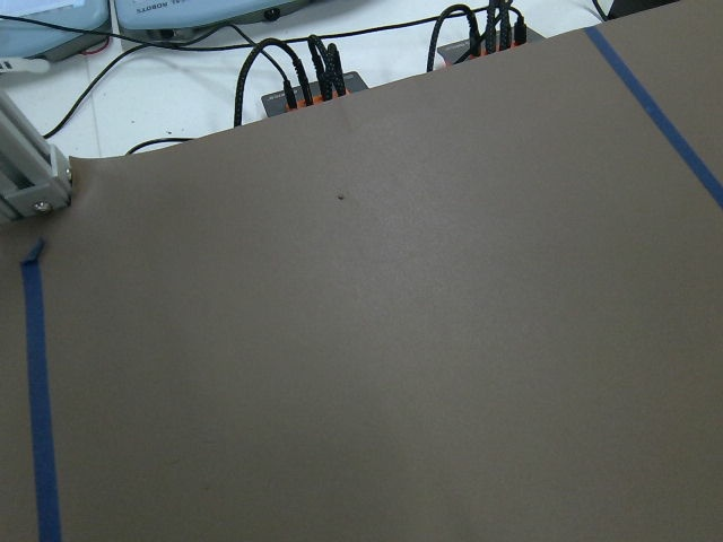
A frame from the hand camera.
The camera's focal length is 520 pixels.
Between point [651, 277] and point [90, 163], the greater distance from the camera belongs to point [90, 163].
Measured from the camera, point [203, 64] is 528mm away.
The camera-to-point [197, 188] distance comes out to 331mm.
